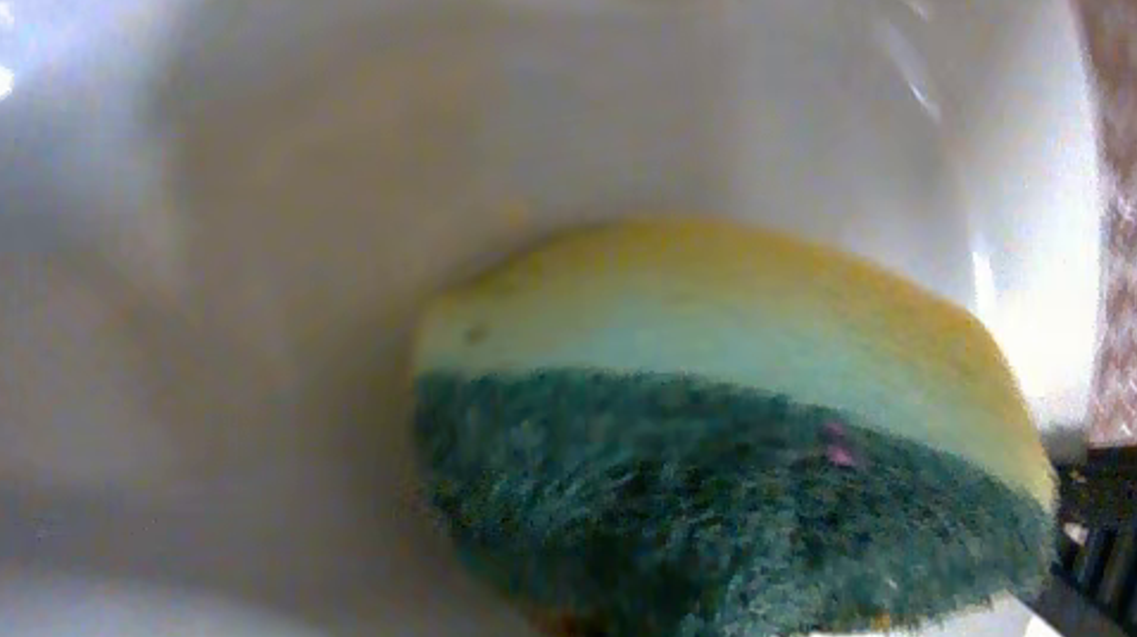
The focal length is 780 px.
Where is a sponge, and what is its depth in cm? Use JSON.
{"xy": [733, 457], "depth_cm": 6.6}
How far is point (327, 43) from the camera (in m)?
0.060
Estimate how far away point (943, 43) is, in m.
0.114
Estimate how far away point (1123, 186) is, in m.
0.183
